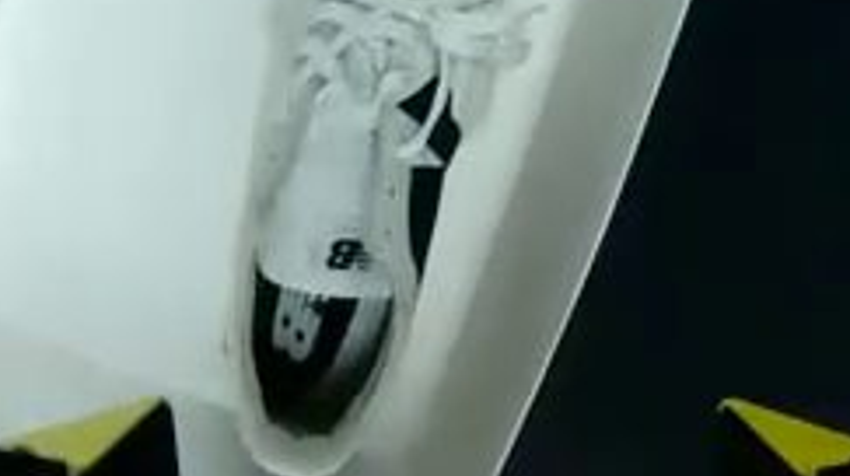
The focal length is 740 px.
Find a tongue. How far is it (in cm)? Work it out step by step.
Pixel: (316, 243)
Opposite edges: (325, 110), (325, 295)
Size in the image = 295 - 110 = 185 px
Actual size: about 7.3 cm
Depth = focal length * actual size / size in the image = 740 * 7.3 / 185 = 29.2 cm
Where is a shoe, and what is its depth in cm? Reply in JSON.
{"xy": [393, 29], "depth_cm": 28.7}
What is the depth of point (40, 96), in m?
0.36
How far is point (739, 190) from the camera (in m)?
0.39
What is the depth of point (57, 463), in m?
0.07
